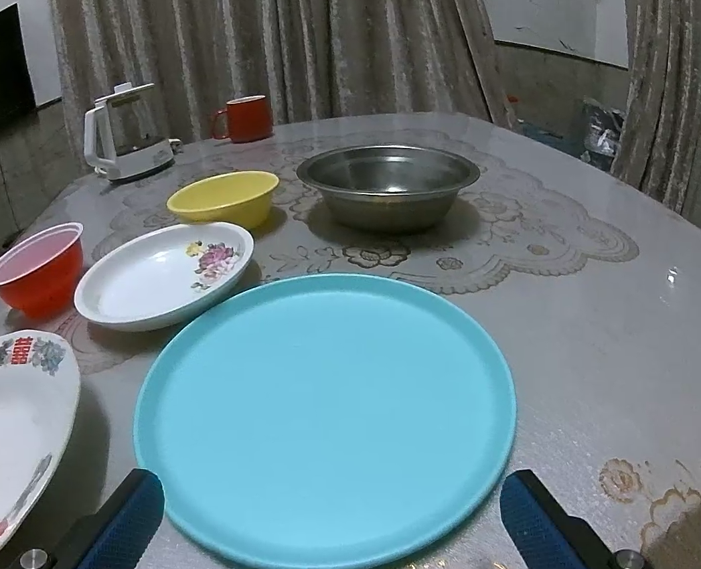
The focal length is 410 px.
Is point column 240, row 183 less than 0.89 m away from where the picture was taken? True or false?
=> True
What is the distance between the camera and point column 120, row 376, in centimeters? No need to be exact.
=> I'd estimate 24 cm.
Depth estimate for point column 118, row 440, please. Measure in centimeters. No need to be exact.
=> About 19 cm from the camera.
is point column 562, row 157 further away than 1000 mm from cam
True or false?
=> False
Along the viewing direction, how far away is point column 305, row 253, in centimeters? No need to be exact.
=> About 36 cm from the camera.
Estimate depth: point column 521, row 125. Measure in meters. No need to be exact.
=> 2.12 m.
